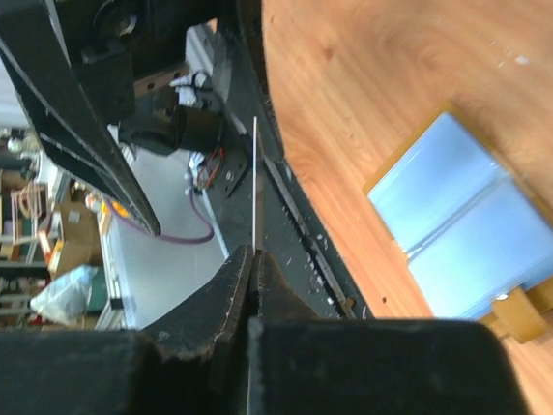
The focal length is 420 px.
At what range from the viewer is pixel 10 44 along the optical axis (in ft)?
0.52

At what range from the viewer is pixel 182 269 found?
654mm

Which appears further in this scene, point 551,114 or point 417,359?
point 551,114

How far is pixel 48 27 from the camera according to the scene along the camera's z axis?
0.534 feet

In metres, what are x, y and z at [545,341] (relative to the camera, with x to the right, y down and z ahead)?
(0.162, 0.081, 0.250)

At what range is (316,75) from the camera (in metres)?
0.44

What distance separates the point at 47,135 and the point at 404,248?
10.05 inches

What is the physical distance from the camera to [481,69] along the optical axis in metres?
0.30

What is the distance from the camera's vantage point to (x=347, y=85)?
0.40 meters

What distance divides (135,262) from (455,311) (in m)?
0.68

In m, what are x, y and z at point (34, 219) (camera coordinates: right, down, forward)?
(-2.369, 0.113, 4.000)

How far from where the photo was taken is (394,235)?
1.093 feet

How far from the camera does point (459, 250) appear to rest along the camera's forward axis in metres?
0.28

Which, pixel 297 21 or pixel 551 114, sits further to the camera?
pixel 297 21

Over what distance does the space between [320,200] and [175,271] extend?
345 mm

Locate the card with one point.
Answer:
[255, 185]

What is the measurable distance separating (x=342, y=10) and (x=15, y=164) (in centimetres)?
132.6

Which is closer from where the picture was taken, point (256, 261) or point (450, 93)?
point (256, 261)
